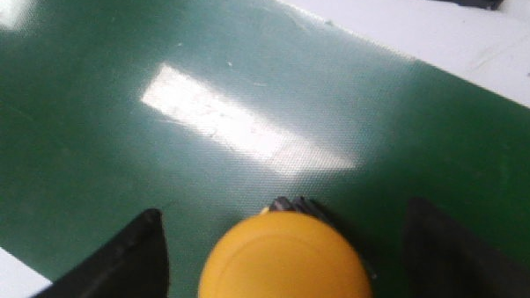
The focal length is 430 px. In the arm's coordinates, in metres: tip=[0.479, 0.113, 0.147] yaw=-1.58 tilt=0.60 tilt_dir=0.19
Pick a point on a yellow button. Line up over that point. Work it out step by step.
Yellow button: at (284, 279)
Going straight down, the gripper lands at: (290, 237)
Gap right in the image ≈ 0.000 m
Gap up in the image ≈ -0.009 m
Image right, in the arm's axes = (cos(yaw), sin(yaw)) = (cos(-1.58), sin(-1.58)) = (-0.009, -1.000)
Image up, in the arm's axes = (-sin(yaw), cos(yaw)) = (1.000, -0.009)
Move = gap right * image right + gap up * image up = 0.000 * (-0.009, -1.000) + (-0.009) * (1.000, -0.009) = (-0.009, 0.000) m
New position = tip + move = (0.479, 0.113) + (-0.009, 0.000) = (0.470, 0.113) m
Length of the move = sqrt((-0.009)^2 + 0.000^2) = 0.009 m
Lined up to begin with (within 0.02 m)? 0.009 < 0.02, so yes
